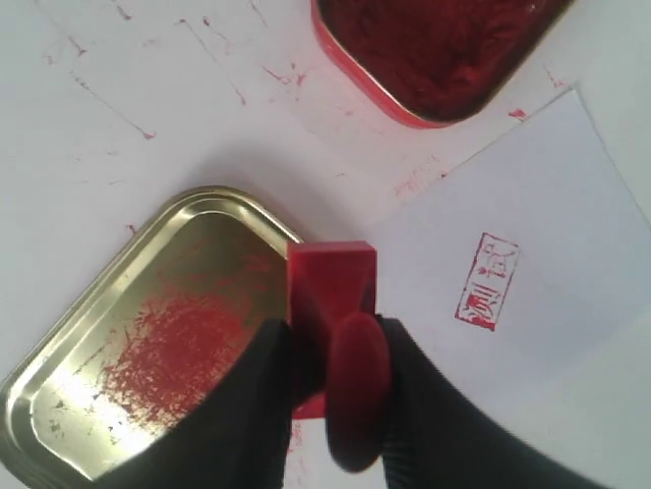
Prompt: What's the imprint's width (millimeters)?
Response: 19

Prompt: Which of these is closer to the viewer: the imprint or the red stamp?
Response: red stamp

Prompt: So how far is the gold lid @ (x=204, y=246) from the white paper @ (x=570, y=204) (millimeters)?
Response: 164

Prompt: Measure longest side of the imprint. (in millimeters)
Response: 40

